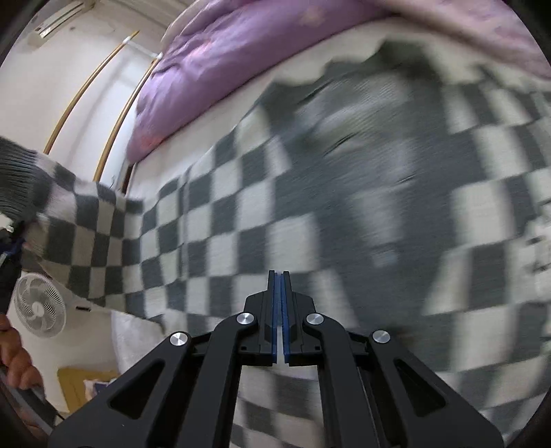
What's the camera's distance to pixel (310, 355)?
6.4 cm
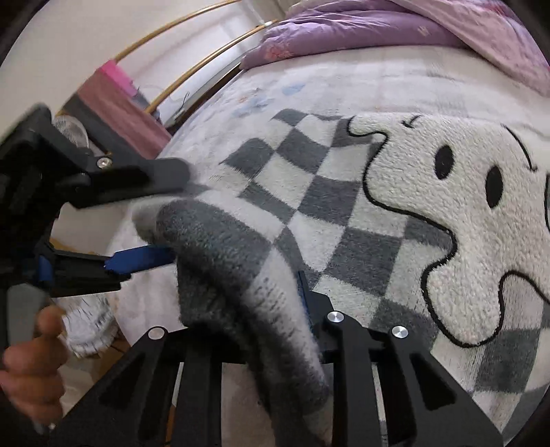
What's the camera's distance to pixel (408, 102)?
24.3 cm
